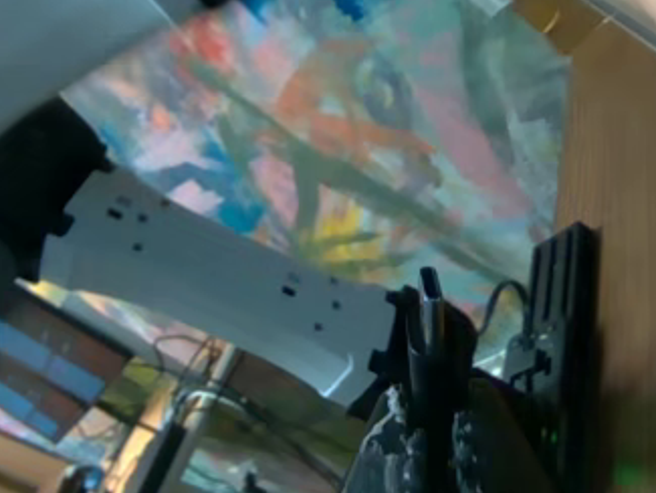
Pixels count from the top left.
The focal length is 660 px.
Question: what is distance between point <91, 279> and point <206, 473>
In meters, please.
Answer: approx. 2.629 m

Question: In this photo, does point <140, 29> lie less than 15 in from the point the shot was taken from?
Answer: yes

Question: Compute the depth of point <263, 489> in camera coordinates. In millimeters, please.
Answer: approx. 2839 mm

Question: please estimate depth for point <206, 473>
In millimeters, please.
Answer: approx. 2816 mm

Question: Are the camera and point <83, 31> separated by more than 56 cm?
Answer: no

